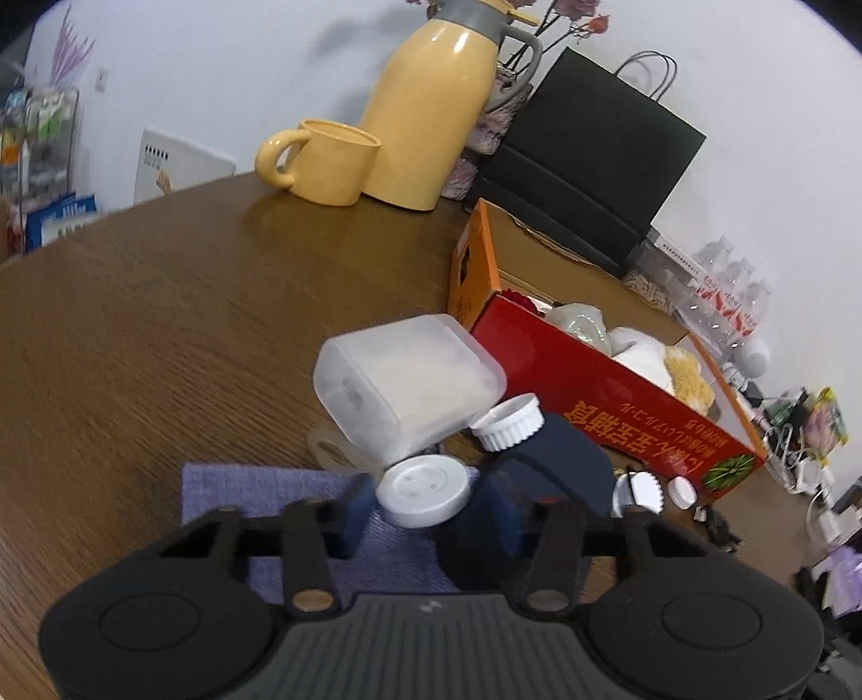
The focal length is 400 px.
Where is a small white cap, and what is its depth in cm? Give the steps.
Pixel: (513, 419)
Edges: (478, 439), (539, 408)
Apparent size = √((539 - 478)² + (439 - 408)²) = 68 px
Actual size ≈ 3.8 cm
Distance = focal length × actual size / apparent size = 400 × 3.8 / 68 = 22.4 cm
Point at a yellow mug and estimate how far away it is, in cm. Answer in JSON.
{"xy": [327, 166], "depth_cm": 34.7}
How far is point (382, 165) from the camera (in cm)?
41.6
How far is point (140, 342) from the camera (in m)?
0.17
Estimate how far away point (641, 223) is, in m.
0.50
